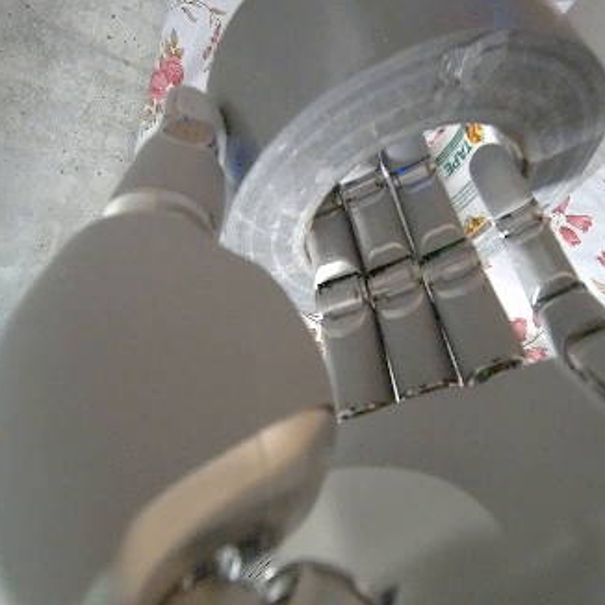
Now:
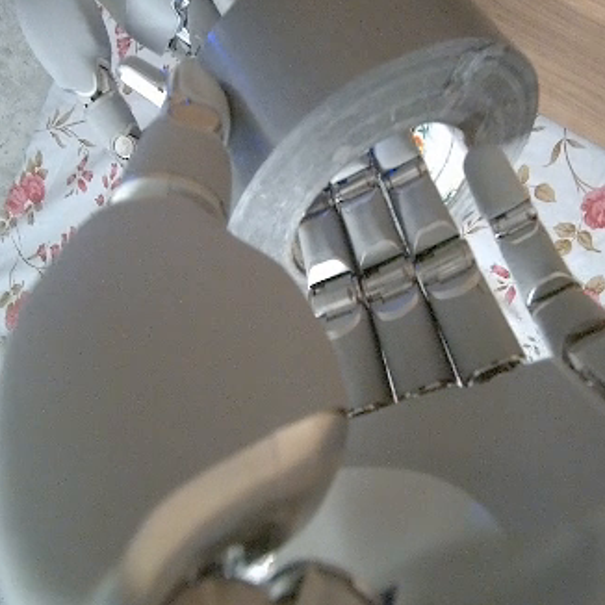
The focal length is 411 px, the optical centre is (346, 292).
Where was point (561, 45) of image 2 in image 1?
out of view
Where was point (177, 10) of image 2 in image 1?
out of view
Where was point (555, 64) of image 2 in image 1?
out of view
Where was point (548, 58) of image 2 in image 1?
out of view
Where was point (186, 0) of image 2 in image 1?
out of view
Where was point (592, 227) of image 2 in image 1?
out of view
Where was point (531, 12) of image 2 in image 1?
out of view
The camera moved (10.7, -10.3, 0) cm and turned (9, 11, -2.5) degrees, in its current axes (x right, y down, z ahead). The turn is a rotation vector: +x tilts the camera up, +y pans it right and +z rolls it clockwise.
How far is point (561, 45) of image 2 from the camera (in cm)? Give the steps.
Match in image 1: out of view, so can't triangulate
Depth by eye ~ 38.1 cm
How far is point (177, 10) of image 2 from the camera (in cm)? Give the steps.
Match in image 1: out of view, so can't triangulate
Depth by eye ~ 24.2 cm
